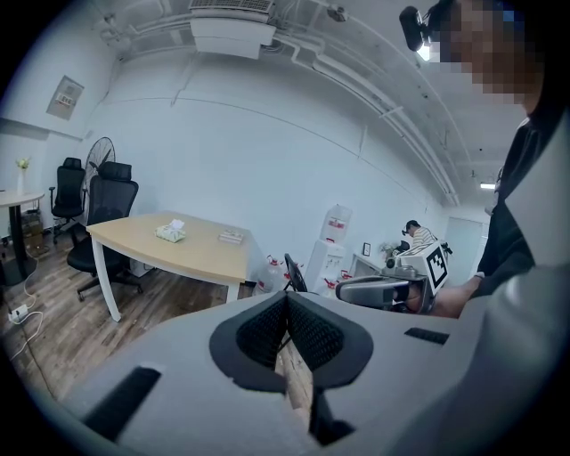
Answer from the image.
how far away is the surface at (302, 119) from the camera in this shot
(Unit: metres) Roughly is fine. Answer in JSON.
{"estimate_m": 1.5}
In this picture, how far from the camera is the surface at (397, 225) in metres? Roughly is fine. Answer in JSON.
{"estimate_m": 2.1}
Check: the surface at (310, 214) nearer than 1m to camera? Answer in JSON.
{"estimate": false}
Given the surface at (343, 272) and the surface at (375, 281), return the one closer to the camera. Answer in JSON.
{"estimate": "surface at (375, 281)"}
Looking at this photo, what's the depth of the surface at (223, 213) in metres? Roughly is fine. Answer in JSON.
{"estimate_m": 1.4}
How far does the camera sit from the surface at (173, 235) in metres? Roughly is fine. Answer in JSON.
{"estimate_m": 0.6}
Length of the straight line joining the surface at (343, 272) and the surface at (223, 213) in metres? Roughly is fine. Answer in JSON.
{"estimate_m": 1.7}
